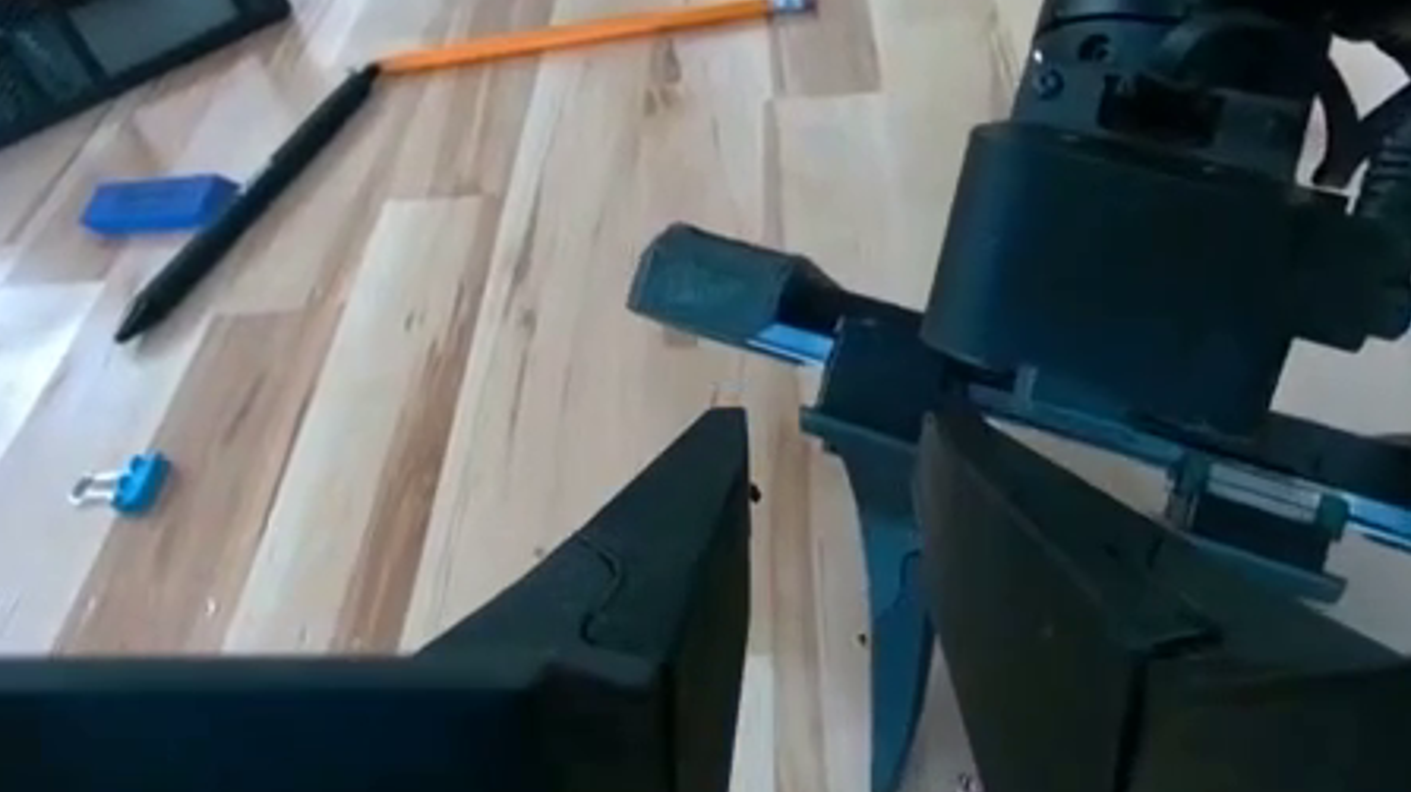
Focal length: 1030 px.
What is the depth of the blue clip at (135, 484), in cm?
28.1
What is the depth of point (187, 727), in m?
0.035
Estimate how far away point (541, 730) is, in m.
0.035
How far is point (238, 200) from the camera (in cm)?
34.4
